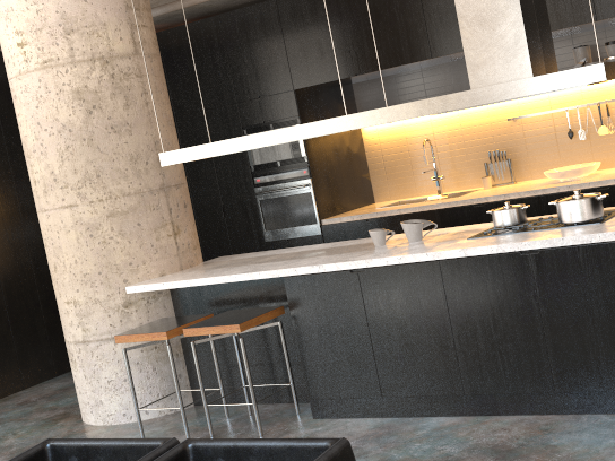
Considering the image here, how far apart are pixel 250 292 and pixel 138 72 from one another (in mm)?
1749

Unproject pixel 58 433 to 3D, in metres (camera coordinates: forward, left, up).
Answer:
(7.28, 1.74, -1.42)

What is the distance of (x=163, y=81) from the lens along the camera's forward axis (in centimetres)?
740

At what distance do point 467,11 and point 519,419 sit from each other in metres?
2.24

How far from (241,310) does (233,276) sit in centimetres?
28

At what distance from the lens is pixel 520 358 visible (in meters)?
5.33

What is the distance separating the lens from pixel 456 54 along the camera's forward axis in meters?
8.42

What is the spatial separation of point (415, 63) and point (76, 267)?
3.41m

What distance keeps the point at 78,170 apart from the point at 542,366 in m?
3.47

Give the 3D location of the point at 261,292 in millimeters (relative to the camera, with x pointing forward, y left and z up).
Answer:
(6692, 298, -406)

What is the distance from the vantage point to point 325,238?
366 inches

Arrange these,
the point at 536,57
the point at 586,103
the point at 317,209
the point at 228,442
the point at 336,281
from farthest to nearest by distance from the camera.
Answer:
the point at 317,209, the point at 586,103, the point at 336,281, the point at 536,57, the point at 228,442

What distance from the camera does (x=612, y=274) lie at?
495cm

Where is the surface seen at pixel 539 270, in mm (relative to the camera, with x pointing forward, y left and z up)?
(5171, -1215, -211)

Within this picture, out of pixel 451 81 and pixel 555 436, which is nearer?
pixel 555 436

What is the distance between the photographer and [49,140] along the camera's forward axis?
702cm

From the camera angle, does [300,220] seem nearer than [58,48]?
No

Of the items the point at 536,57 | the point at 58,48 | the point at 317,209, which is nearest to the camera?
the point at 536,57

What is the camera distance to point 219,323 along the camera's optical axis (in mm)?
6163

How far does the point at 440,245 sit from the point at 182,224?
7.52ft

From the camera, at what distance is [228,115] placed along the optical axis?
967 centimetres

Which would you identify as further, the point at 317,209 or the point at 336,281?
the point at 317,209

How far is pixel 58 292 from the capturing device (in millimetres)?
7300
